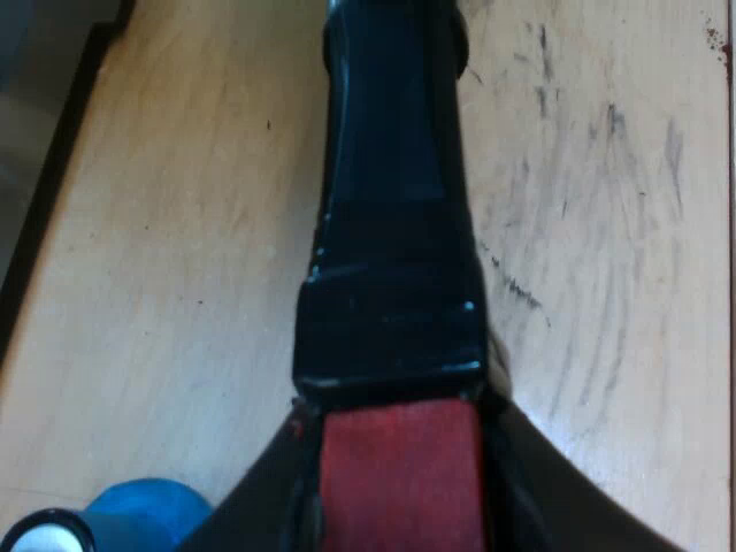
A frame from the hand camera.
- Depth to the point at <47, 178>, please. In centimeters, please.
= 26.8
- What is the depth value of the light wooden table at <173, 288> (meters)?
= 0.254
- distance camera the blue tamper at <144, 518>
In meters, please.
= 0.202
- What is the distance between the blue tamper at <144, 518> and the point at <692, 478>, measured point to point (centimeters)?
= 16.6
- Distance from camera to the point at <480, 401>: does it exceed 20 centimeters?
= No.
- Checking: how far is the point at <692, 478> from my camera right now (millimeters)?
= 219
